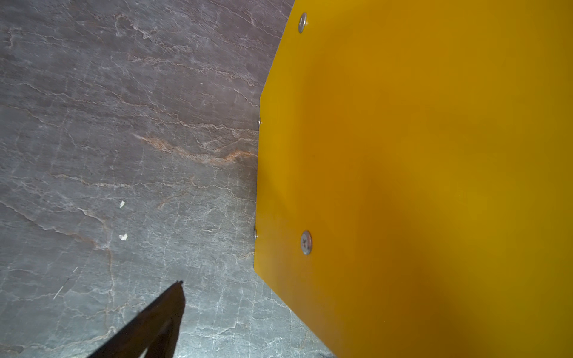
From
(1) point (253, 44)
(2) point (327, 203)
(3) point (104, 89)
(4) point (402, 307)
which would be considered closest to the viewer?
(4) point (402, 307)

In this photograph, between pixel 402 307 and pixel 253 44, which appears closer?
pixel 402 307

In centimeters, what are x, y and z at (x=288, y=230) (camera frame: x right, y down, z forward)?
(0.3, 3.1, 12.6)

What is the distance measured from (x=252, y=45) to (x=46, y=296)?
32.3 cm

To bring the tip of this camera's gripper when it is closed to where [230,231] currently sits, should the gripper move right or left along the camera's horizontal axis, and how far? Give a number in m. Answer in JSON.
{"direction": "left", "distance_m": 0.058}

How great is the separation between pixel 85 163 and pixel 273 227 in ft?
0.620

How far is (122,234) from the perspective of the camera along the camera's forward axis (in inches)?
7.43

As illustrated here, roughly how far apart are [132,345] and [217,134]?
0.202 meters

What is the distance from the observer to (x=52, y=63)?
0.648 ft

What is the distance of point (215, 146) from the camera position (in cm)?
23.4

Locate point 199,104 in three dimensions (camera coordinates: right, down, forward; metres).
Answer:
(-0.100, -0.081, 0.238)

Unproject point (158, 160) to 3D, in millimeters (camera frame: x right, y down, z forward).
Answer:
(-132, -17, 211)

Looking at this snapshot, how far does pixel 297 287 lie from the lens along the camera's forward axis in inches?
4.24

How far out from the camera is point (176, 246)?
0.201m

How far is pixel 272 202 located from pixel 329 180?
87mm

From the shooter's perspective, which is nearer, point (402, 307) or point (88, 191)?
point (402, 307)

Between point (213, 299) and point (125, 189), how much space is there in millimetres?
134

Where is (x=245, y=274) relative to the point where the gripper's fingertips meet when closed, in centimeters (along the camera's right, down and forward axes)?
(-4.1, 4.6, 12.3)

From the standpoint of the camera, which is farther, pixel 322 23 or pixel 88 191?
pixel 88 191

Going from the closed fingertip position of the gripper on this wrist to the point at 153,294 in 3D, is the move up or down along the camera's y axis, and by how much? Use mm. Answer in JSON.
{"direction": "down", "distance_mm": 50}

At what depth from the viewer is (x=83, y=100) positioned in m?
0.200

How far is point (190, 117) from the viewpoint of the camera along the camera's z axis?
0.760 ft

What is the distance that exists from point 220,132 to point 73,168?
13.7 cm

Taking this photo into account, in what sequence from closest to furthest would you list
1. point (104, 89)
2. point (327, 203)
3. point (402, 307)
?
point (402, 307) → point (327, 203) → point (104, 89)

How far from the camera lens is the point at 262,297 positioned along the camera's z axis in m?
0.218

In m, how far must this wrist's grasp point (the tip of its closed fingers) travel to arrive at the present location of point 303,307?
0.015

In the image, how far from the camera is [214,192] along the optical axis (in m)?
0.223
